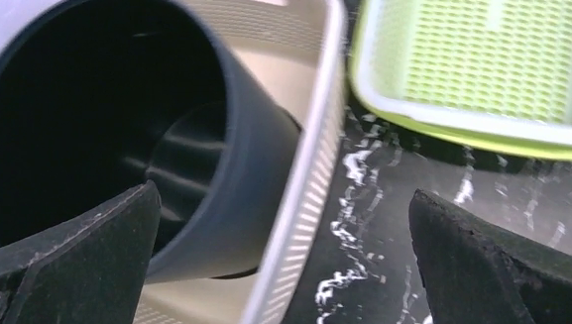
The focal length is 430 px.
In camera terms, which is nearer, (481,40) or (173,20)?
(173,20)

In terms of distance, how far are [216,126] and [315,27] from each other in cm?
18.1

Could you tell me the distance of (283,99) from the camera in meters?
0.547

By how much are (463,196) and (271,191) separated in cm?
24.3

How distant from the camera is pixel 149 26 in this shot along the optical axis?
362 millimetres

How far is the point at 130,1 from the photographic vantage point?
0.326 metres

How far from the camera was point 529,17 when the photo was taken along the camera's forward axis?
0.485 meters

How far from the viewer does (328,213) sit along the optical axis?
0.511m

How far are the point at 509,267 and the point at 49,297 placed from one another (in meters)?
0.087

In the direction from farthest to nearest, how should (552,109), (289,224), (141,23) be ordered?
1. (552,109)
2. (141,23)
3. (289,224)

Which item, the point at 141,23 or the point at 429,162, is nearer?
the point at 141,23

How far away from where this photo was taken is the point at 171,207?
53.3cm

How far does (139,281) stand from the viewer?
13.0cm

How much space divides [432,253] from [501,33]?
1.501ft

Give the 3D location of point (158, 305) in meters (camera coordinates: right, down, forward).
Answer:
(-0.149, 0.168, 0.511)

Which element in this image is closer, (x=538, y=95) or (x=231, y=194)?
(x=231, y=194)

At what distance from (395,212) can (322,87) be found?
21.6 centimetres

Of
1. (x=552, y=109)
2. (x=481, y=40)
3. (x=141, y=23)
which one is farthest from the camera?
(x=481, y=40)

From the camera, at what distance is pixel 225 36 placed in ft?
1.789

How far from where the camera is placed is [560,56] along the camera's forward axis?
469mm

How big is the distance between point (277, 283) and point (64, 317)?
28.5 cm

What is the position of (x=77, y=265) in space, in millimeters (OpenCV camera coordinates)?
(-44, 22, 93)

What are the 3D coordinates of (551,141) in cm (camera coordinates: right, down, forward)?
(23.0, -1.8, 36.5)
